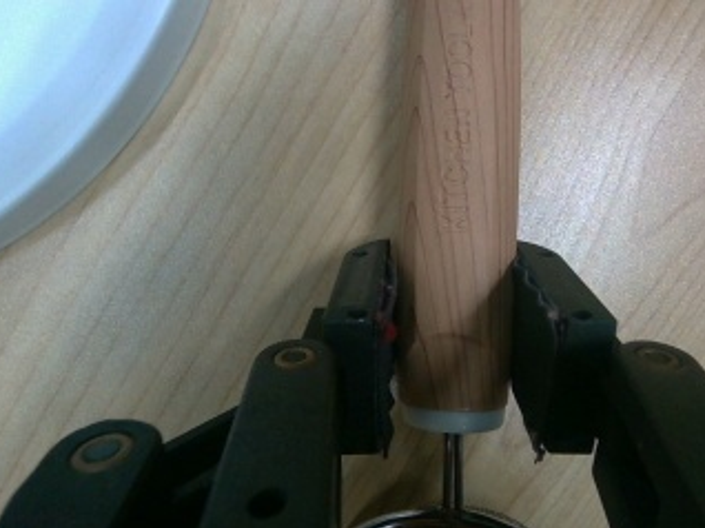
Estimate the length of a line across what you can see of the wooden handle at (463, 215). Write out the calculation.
Physical size ≈ 2.0 cm
Opposite edges: (401, 213), (514, 217)
Size in pixels = √((514 - 401)² + (217 - 213)²) = 113 px
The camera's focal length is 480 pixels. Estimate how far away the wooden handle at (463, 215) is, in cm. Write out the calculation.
Distance = focal length · physical size / size in pixels = 480 · 2.0 / 113 = 8.5 cm
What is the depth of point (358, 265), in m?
0.09
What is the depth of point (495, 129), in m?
0.08
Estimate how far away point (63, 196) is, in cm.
9.7
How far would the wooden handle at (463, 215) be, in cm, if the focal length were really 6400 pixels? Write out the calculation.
Distance = focal length · physical size / size in pixels = 6400 · 2.0 / 113 = 113.3 cm
